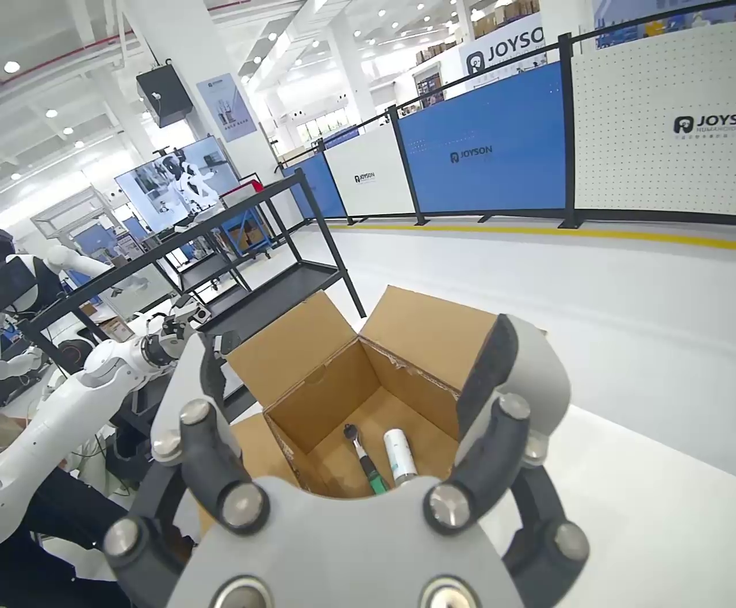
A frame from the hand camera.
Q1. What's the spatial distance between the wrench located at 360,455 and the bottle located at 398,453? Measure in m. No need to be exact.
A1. 0.07 m

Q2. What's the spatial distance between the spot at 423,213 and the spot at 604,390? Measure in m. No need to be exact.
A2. 2.39 m

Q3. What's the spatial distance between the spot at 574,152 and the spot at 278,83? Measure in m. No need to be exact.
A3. 4.95 m

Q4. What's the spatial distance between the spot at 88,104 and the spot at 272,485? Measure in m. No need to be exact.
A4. 6.35 m

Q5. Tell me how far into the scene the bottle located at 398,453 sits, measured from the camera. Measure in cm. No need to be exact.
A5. 45 cm

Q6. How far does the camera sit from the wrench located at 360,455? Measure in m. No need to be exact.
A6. 0.48 m

